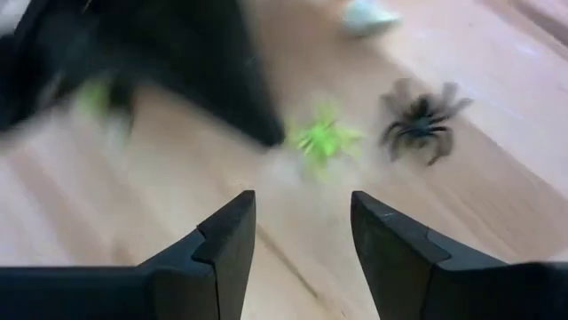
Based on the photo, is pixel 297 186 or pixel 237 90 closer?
pixel 237 90

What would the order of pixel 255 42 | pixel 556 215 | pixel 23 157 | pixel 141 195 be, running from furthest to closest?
pixel 23 157 → pixel 141 195 → pixel 255 42 → pixel 556 215

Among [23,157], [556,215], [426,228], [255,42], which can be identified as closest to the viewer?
[426,228]

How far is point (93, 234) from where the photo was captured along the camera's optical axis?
0.177 meters

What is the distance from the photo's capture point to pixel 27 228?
0.654 feet

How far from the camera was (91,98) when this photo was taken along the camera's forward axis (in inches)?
6.73

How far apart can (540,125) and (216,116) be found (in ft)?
0.382

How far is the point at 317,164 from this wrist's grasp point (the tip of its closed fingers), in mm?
24

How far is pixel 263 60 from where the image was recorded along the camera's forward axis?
0.439 ft

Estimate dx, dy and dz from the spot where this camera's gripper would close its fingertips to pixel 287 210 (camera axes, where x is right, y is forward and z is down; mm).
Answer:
(-8, 23, 5)

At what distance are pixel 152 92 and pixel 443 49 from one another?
14.0 centimetres

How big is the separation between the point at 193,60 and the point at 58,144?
0.145 metres

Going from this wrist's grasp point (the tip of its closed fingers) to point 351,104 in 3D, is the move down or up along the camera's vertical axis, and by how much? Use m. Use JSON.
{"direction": "up", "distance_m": 0.041}

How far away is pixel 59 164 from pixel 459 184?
0.224 meters

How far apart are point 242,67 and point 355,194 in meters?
0.062

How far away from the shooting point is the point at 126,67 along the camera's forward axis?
0.098 m

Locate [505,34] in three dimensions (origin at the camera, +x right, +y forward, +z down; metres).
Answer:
(0.079, 0.101, -0.044)

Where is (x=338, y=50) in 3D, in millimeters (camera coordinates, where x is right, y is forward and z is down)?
(24, 122, -46)

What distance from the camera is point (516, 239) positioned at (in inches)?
4.01

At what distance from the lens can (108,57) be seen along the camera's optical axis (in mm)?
94

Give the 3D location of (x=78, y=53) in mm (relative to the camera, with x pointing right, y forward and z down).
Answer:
(-66, 92, -34)

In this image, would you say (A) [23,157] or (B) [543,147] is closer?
(B) [543,147]

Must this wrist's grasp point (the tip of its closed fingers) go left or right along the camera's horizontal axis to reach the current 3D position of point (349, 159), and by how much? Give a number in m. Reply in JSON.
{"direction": "right", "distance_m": 0.018}

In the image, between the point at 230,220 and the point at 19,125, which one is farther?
the point at 19,125

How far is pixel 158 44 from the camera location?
0.094m

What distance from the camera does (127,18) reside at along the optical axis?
87 mm

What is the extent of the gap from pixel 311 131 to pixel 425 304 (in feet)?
0.262
